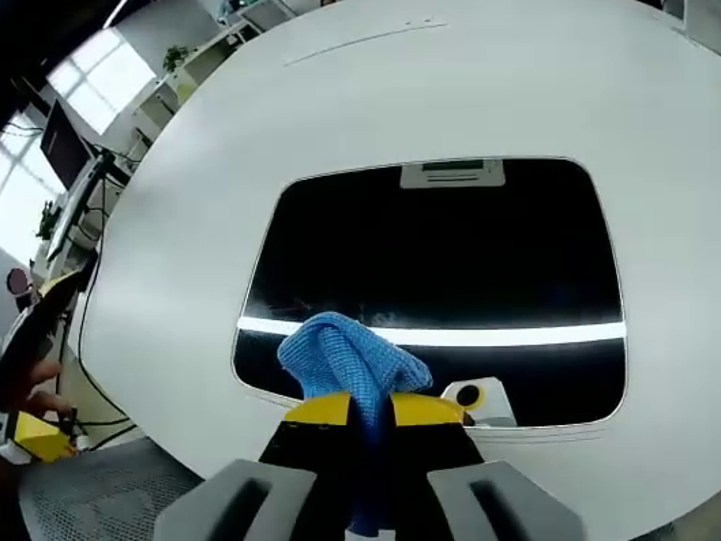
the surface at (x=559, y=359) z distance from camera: 10.9 cm
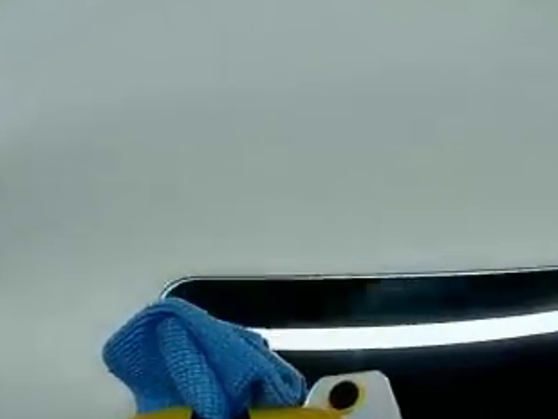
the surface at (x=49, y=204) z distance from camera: 19.3 cm
